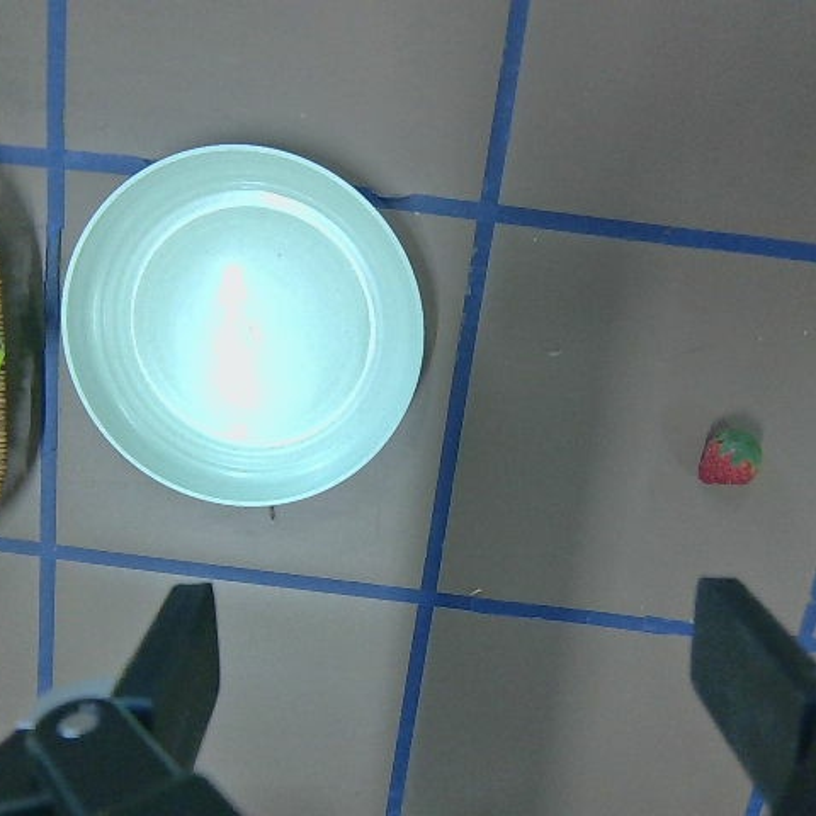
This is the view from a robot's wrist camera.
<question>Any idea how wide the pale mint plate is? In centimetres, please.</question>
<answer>19.5</answer>
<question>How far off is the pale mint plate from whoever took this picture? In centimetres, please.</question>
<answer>44.6</answer>
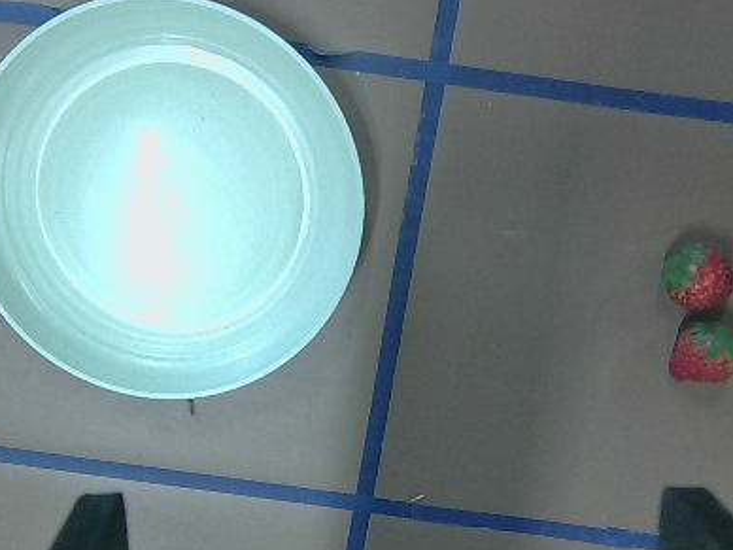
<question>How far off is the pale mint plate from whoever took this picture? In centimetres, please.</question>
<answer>44.1</answer>
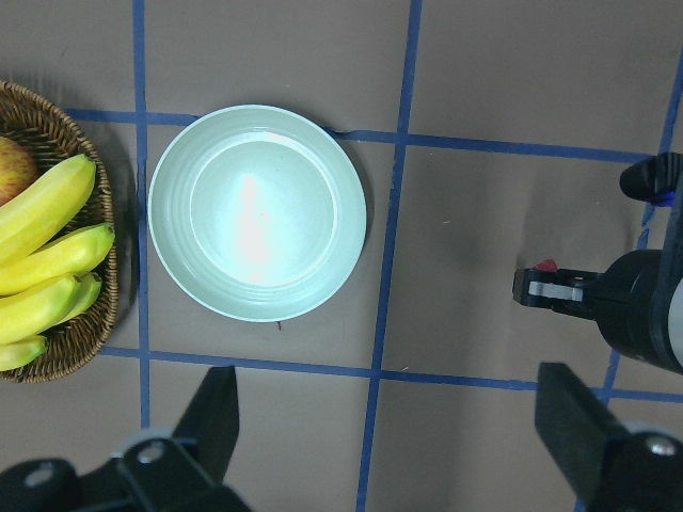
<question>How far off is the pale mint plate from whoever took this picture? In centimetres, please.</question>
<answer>46.4</answer>
